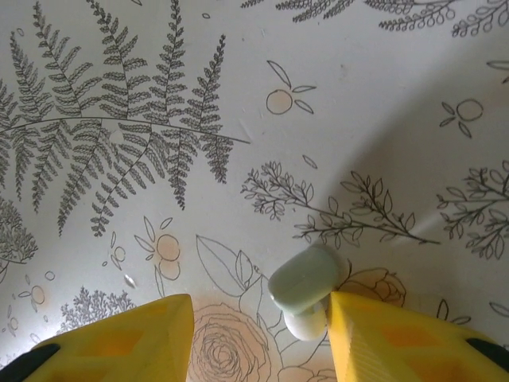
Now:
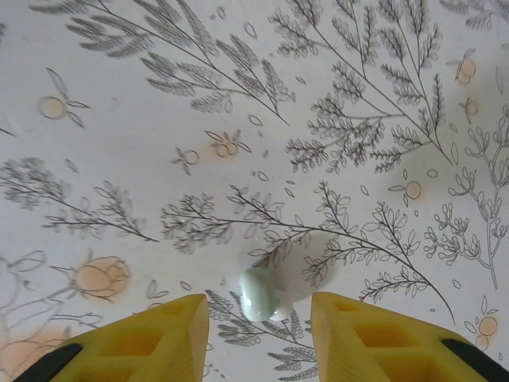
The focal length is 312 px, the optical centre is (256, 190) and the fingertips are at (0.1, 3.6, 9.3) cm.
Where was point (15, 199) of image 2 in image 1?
[263, 210]
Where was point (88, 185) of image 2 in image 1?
[333, 180]
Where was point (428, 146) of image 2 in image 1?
out of view
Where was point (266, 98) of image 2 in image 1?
out of view
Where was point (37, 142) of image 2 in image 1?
[272, 143]
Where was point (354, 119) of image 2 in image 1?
out of view
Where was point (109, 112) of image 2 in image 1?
[339, 85]
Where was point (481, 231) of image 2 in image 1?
out of view
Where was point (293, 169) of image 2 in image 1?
out of view
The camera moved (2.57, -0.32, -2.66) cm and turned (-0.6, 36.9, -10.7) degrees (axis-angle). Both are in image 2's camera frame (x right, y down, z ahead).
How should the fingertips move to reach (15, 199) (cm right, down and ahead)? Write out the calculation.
Same point in image 1: (263, 210)
Lens distortion: too large to triangulate
Depth ~ 11.0 cm
Right of the camera ~ -8.7 cm
Down from the camera ~ 0.3 cm
Offset = (right, down, depth) - fingertips = (-8.7, 0.3, 11.0) - (0.1, 3.6, 9.3) = (-8.8, -3.3, 1.7) cm
Between the fingers? no
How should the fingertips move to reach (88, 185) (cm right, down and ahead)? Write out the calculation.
Same point in image 1: (333, 180)
Lens distortion: small
Without the rotation = (333, 180) rotated by (0.6, -36.9, 10.7) degrees = (126, 171)
Shift in x = 126 - 88 = 38 px
Pixels from centre = 126 - 256 = -130 px
Depth = (focal length * move right - pixels from centre * move ahead) / shift = (312 * 2.57 - (-130) * (-2.66)) / 38 = (801.84 - 345.8) / 38 = 456.04 / 38 = 12.0 cm
Right of the camera = (x - centre x) * depth / focal length = (88 - 256) * 12.0 / 312 = -6.5 cm
Down from the camera = (y - centre y) * depth / focal length = (185 - 190) * 12.0 / 312 = -0.2 cm
Offset = (right, down, depth) - fingertips = (-6.5, -0.2, 12.0) - (0.1, 3.6, 9.3) = (-6.6, -3.8, 2.7) cm
Between the fingers? no
